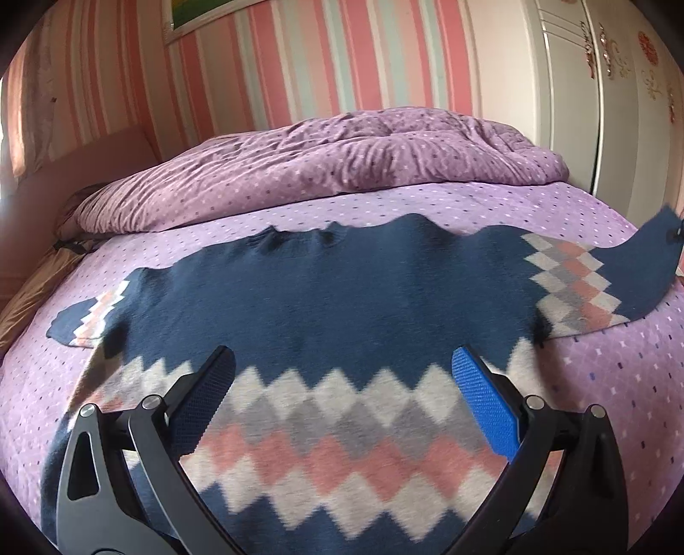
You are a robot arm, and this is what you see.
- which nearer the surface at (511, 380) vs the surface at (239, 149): The surface at (511, 380)
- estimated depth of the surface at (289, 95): 1232 mm
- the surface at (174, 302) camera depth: 342 mm
